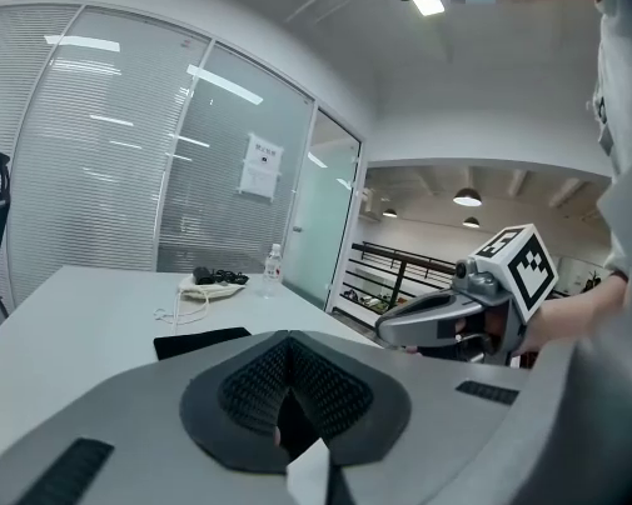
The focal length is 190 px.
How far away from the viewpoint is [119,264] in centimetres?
81.9

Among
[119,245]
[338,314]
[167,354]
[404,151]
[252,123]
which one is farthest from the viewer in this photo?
[338,314]

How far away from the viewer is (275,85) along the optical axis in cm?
125.4

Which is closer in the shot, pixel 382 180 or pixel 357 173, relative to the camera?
pixel 357 173

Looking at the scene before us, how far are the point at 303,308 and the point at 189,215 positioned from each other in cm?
99.7

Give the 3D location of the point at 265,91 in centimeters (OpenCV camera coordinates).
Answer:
(-37.7, -133.8, 121.5)

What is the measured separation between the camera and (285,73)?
127.4 centimetres

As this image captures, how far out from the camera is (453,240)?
4.279 meters

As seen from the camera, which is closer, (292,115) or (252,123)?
(252,123)

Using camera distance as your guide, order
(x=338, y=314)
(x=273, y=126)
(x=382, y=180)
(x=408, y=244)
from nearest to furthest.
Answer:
(x=273, y=126)
(x=338, y=314)
(x=382, y=180)
(x=408, y=244)

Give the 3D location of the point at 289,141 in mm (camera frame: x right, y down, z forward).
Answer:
(-215, -993, 1510)

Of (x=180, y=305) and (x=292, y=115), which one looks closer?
(x=180, y=305)

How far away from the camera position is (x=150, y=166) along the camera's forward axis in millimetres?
827

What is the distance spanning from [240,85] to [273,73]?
0.367 m

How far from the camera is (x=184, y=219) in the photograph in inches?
42.33

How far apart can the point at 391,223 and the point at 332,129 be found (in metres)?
3.517

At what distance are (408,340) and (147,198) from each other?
54.68 inches

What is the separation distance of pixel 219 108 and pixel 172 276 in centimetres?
120.5

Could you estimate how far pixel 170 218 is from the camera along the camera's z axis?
1.007 meters

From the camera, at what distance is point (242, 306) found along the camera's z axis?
0.625 meters

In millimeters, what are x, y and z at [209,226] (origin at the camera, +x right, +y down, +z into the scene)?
(-764, -181, 1216)

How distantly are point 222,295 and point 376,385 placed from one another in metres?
0.685

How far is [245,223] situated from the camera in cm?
141.9
